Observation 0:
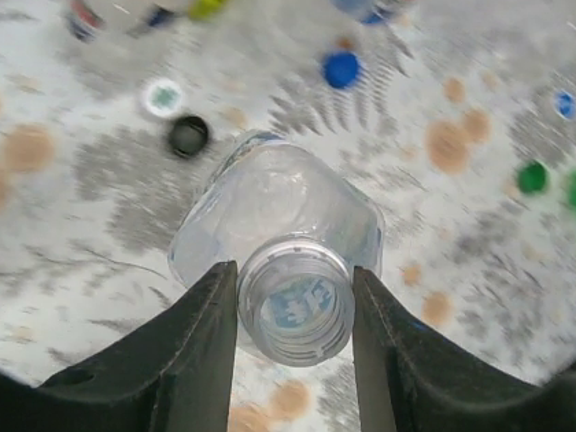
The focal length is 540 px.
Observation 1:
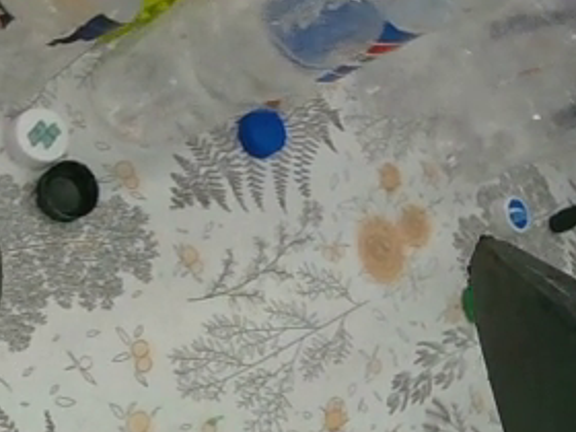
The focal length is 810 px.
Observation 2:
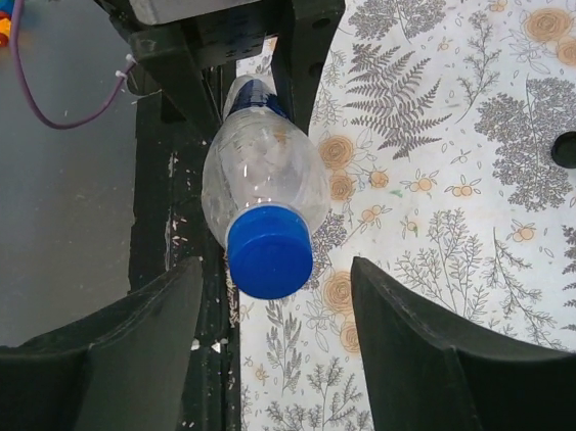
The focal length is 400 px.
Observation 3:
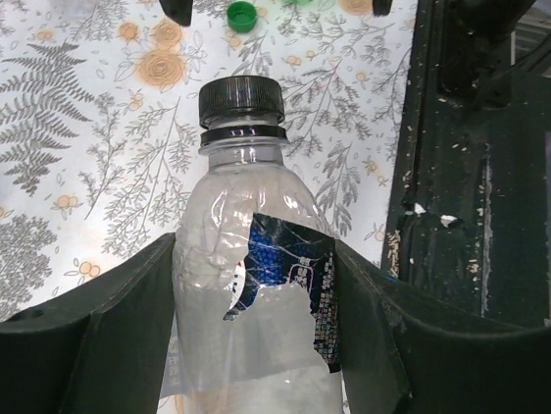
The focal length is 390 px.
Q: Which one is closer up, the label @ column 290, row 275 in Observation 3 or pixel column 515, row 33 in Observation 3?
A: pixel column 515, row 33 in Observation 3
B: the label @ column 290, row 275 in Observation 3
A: B
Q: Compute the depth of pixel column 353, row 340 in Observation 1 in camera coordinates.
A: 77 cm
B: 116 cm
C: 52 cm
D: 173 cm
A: C
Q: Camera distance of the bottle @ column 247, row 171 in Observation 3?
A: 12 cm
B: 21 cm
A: A
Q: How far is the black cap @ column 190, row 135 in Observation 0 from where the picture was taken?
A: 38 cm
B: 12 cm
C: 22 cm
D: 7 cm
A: A
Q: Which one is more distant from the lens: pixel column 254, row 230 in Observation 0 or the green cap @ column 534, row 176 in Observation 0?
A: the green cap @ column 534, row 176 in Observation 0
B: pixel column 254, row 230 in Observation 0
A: A
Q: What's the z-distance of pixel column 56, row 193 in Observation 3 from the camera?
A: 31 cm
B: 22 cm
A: A
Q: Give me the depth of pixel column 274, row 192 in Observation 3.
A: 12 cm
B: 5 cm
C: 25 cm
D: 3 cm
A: A
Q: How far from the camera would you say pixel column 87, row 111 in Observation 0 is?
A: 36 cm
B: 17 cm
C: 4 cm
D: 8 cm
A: A
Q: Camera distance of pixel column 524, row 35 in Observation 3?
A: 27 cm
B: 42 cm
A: B
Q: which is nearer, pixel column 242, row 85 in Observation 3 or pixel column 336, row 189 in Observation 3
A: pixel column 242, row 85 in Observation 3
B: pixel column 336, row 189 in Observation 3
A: A
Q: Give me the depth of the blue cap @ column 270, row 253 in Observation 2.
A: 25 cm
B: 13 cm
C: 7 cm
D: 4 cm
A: B
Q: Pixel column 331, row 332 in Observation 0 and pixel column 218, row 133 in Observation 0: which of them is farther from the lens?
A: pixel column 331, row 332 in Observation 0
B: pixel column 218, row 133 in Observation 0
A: B
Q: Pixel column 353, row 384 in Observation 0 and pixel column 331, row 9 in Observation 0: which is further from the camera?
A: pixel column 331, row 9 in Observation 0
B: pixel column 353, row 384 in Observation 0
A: B
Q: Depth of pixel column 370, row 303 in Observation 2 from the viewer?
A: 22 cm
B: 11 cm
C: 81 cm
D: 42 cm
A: B
